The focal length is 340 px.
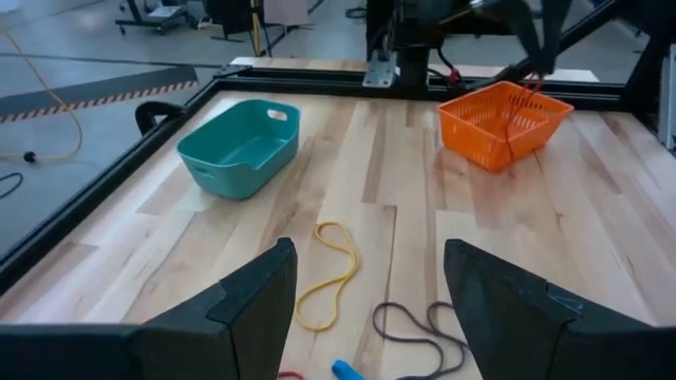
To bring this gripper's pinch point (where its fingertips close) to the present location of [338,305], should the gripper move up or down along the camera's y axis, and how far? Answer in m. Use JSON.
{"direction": "down", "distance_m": 0.081}

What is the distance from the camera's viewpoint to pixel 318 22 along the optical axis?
3948 mm

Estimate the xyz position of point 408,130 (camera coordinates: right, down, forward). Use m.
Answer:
(0.105, -0.098, 0.532)

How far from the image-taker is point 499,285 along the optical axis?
76mm

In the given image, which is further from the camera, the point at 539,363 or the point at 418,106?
the point at 418,106

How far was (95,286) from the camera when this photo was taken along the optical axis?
1.074 feet

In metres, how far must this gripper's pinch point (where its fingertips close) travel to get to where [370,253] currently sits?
0.244

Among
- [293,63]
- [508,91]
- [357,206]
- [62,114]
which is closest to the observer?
[357,206]

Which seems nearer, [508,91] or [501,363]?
[501,363]

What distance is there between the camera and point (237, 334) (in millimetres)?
61

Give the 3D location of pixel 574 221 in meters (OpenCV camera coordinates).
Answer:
(0.258, 0.031, 0.376)

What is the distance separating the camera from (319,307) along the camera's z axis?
0.304 meters

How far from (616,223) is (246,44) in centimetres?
381.1

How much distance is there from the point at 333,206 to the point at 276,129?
0.173m

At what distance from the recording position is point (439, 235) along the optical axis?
365 millimetres

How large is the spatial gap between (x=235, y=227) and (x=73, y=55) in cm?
435.7

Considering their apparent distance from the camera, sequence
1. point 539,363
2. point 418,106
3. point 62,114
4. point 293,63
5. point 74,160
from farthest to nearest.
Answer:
1. point 62,114
2. point 74,160
3. point 293,63
4. point 418,106
5. point 539,363

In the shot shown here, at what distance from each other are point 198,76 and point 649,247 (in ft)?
10.766

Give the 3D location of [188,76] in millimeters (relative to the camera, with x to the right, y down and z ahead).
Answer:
(-1350, -1035, 3016)

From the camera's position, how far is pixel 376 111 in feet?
1.904

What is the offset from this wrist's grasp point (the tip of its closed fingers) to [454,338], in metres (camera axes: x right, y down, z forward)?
(0.083, 0.100, 0.170)

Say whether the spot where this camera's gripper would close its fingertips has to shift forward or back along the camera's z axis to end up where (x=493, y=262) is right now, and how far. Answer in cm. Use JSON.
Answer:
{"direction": "back", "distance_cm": 2.3}

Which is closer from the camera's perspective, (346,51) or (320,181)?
(320,181)

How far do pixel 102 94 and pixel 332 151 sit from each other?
10.240 feet

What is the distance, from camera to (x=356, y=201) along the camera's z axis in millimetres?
410

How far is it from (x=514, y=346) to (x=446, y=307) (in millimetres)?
246

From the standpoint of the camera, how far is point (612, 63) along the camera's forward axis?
2938mm
